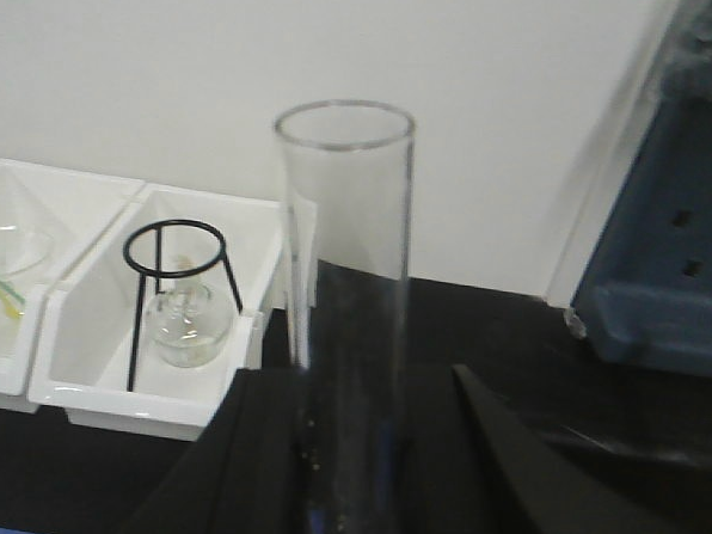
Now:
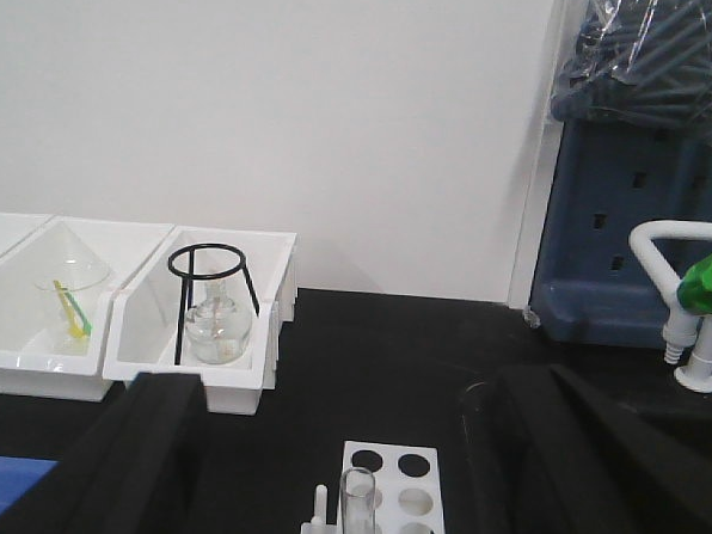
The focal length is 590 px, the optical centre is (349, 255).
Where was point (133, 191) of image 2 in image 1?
[94, 125]
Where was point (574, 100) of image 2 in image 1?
[697, 72]
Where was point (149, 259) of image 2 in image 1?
[105, 234]
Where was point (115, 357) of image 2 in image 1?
[45, 376]
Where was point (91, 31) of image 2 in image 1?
out of view
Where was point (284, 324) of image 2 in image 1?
[275, 313]
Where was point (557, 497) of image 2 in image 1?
on the gripper
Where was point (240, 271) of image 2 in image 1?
[219, 264]
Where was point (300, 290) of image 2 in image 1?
hidden
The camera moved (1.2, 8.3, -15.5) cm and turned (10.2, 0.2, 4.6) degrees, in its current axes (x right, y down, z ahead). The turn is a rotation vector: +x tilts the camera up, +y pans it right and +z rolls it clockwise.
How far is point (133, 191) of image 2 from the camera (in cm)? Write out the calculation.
Match in image 1: (94, 125)
Lens distortion: small
Without the rotation = (94, 125) rotated by (-10.2, -0.2, -4.6) degrees = (91, 252)
Parallax in y = 252 - 191 = 61 px
Pixels from centre = 252 - 255 = -3 px
Depth = (focal length * move down - pixels from centre * move ahead) / parallax = (590 * 8.3 - (-3) * (-15.5)) / 61 = (4897 - 46.5) / 61 = 4850.5 / 61 = 79.5 cm
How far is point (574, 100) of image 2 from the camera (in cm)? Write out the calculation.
Match in image 1: (697, 72)
Lens distortion: small
Without the rotation = (697, 72) rotated by (-10.2, -0.2, -4.6) degrees = (669, 157)
Parallax in x = 669 - 574 = 95 px
Pixels from centre = 669 - 349 = 320 px
Depth = (focal length * move right - pixels from centre * move ahead) / parallax = (590 * 1.2 - 320 * (-15.5)) / 95 = (708 - (-4960)) / 95 = 5668 / 95 = 59.7 cm
